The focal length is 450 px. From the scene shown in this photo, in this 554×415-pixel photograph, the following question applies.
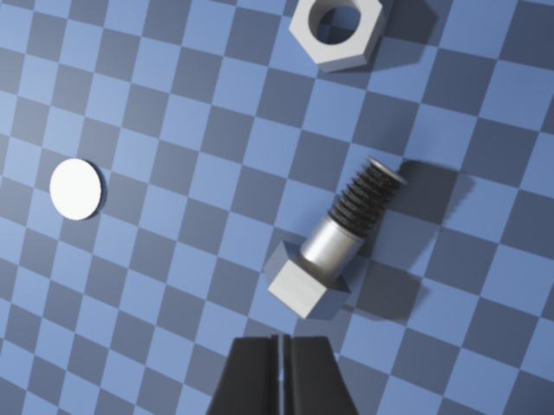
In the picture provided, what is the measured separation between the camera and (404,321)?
0.154 meters

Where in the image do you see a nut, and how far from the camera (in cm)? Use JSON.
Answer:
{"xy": [345, 51], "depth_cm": 14.1}

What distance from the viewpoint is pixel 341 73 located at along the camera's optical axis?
0.510ft

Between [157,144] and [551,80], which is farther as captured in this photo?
[157,144]

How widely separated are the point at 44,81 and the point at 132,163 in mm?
55

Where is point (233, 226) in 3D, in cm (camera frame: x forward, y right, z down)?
(17.1, -1.7, 0.7)

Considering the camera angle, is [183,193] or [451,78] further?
[183,193]

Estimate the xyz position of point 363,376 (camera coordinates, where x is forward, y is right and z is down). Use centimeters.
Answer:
(16.0, 3.1, 6.0)

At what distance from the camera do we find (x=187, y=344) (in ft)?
0.591

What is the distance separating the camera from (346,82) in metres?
0.155

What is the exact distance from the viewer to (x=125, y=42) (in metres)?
0.180

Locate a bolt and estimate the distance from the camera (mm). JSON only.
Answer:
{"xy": [331, 246], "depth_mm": 140}

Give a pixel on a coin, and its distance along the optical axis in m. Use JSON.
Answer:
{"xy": [76, 188], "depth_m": 0.189}

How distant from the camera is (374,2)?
138 millimetres

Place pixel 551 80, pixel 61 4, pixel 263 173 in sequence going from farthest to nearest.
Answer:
pixel 61 4
pixel 263 173
pixel 551 80

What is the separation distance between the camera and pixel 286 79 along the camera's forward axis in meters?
0.161

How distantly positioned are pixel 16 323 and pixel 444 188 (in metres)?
0.192

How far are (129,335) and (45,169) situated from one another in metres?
0.080

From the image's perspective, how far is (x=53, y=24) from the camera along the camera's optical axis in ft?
0.622

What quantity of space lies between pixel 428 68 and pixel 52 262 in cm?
17.1
